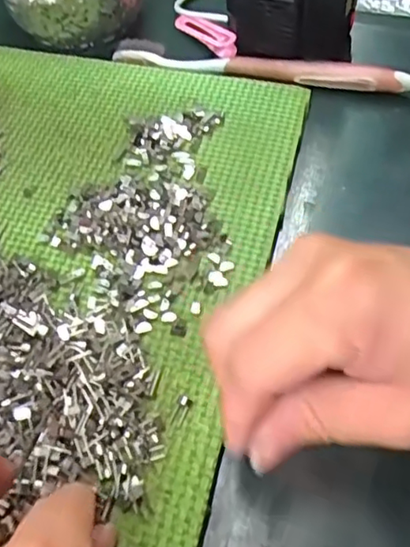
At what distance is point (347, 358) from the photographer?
0.174 meters

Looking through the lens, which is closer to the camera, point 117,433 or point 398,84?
point 117,433

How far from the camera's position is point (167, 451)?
0.792ft

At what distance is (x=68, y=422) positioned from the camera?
242 mm

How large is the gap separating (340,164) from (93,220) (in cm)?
13.8

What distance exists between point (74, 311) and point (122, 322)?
2.3 cm

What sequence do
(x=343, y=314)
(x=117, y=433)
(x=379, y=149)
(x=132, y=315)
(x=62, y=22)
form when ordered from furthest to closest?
(x=62, y=22) → (x=379, y=149) → (x=132, y=315) → (x=117, y=433) → (x=343, y=314)

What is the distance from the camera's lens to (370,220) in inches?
11.92

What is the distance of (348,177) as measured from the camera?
32.2 cm

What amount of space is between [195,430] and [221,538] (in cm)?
3.9

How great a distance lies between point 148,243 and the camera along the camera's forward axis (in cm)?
28.8

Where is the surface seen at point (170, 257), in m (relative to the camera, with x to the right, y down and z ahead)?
(-0.016, -0.008, 0.286)

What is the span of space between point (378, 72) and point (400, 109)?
0.084 feet

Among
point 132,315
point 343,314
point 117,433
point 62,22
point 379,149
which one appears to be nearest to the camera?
point 343,314

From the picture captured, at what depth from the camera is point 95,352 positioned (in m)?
0.261

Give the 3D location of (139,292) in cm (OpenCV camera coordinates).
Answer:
(-3.0, 0.8, 27.7)

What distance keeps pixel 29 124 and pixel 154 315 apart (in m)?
0.155

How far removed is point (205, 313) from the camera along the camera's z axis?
271mm

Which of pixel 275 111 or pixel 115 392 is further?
pixel 275 111

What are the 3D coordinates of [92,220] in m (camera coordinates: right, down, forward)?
(-0.055, -0.026, 0.294)

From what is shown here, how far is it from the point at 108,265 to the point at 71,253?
0.073 ft

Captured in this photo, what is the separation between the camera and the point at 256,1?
350 mm

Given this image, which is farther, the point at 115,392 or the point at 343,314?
the point at 115,392
